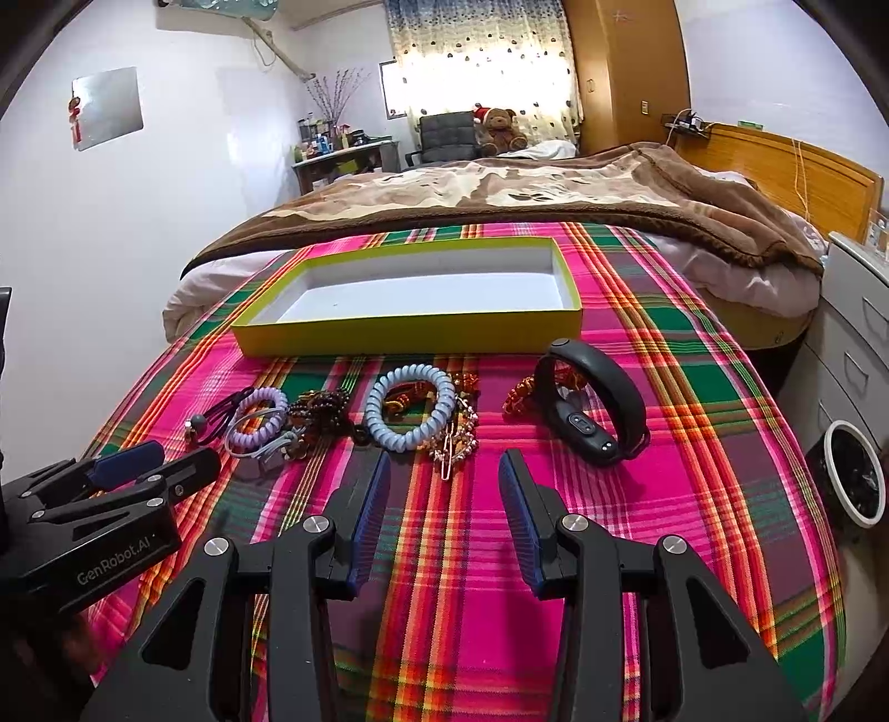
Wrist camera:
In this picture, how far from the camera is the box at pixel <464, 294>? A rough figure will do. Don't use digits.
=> thirty centimetres
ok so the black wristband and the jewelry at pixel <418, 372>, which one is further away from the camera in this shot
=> the jewelry
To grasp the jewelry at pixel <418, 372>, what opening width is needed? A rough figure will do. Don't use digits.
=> five centimetres
